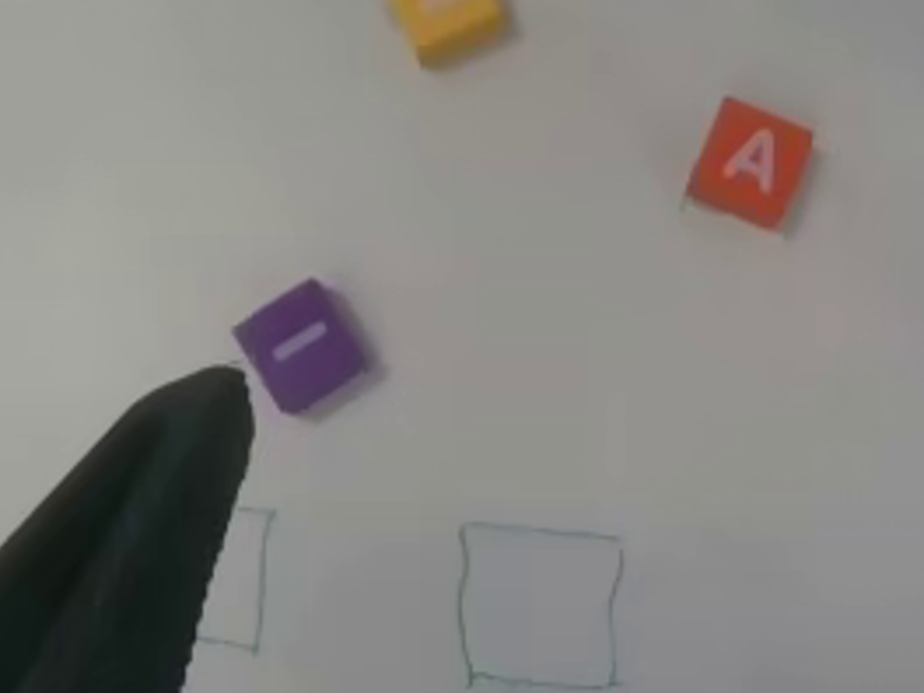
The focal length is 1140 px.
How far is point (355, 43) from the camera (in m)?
0.358
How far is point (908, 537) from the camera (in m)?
0.357
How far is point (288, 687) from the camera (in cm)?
35.1
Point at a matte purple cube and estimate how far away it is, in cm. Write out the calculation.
Position in the image: (302, 348)
Edges: (275, 303), (331, 392)
Size in pixels = sqrt((331 - 275)^2 + (392 - 303)^2) = 105 px
Physical size: about 3.1 cm
Depth = focal length * physical size / size in pixels = 1140 * 3.1 / 105 = 33.7 cm
